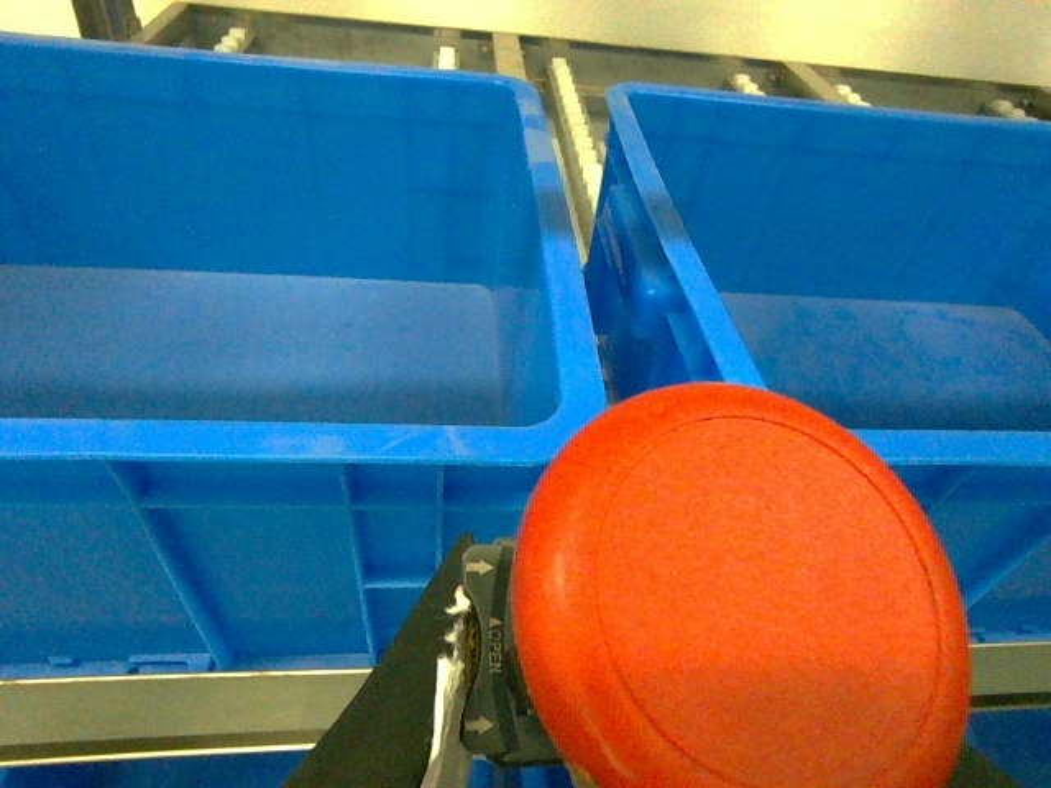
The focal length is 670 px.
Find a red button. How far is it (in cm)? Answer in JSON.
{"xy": [741, 590], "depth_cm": 5.4}
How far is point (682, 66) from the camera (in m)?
1.012
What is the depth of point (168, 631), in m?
0.263
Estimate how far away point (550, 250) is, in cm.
28.6
